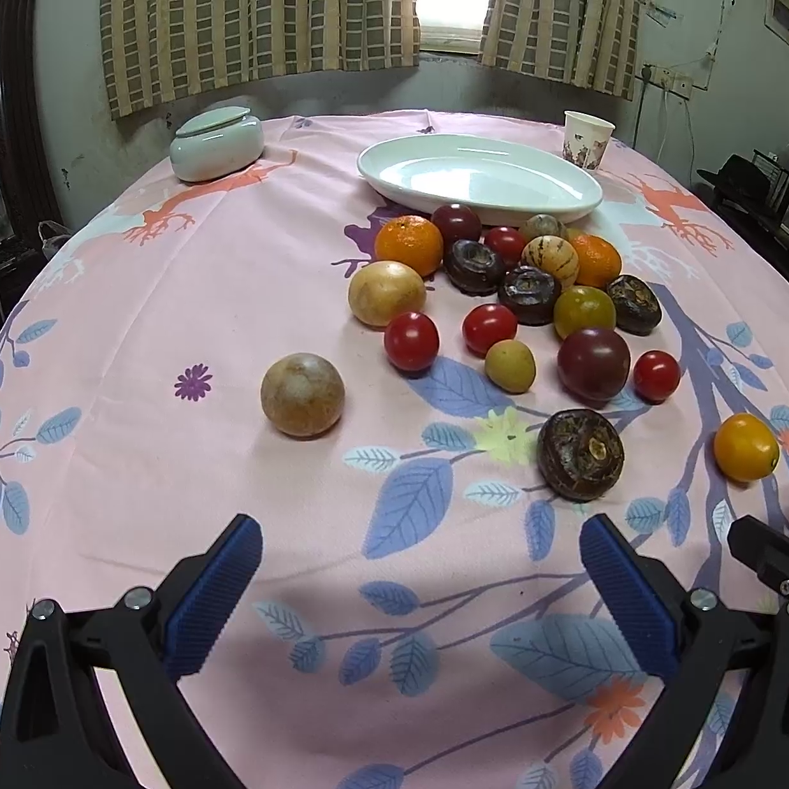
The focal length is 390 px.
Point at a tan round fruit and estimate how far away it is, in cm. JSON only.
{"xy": [382, 289], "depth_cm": 21.4}
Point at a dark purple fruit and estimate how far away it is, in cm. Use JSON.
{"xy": [474, 269], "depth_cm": 24.4}
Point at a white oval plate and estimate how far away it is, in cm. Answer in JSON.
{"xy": [509, 182], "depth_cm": 38.3}
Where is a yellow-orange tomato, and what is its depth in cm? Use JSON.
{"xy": [746, 452], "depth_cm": 15.4}
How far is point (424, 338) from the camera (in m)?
0.20
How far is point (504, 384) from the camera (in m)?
0.20
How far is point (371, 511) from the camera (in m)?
0.16
